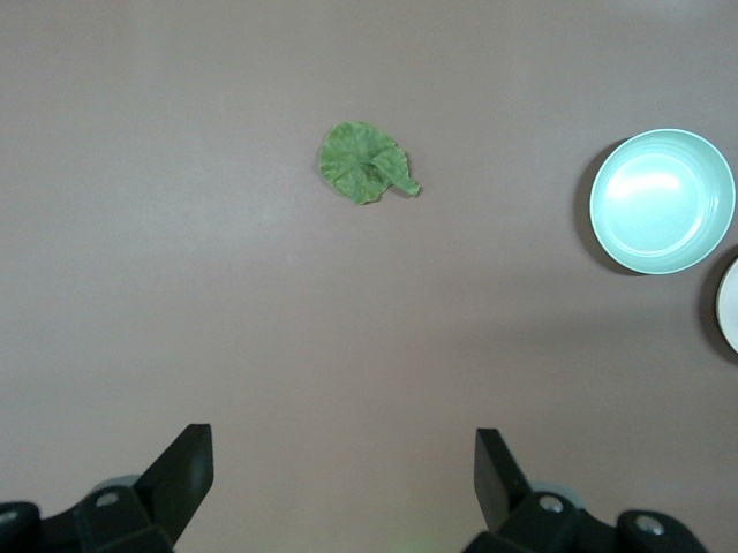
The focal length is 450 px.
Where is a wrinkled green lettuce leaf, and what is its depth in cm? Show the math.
Location: (362, 161)
Edge pixels: (319, 168), (405, 154)
Size in pixels = sqrt((405 - 319)^2 + (168 - 154)^2) = 87 px
Real size ≈ 12.2 cm
Distance from the camera = focal length * real size / size in pixels = 450 * 12.2 / 87 = 63.1 cm
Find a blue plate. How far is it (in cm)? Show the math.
Location: (662, 202)
Edge pixels: (663, 129), (663, 273)
Size in pixels = 273 - 129 = 144 px
Real size ≈ 19.9 cm
Distance from the camera = focal length * real size / size in pixels = 450 * 19.9 / 144 = 62.2 cm
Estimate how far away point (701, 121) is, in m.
0.625
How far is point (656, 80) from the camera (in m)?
0.620
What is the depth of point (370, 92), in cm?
62.9
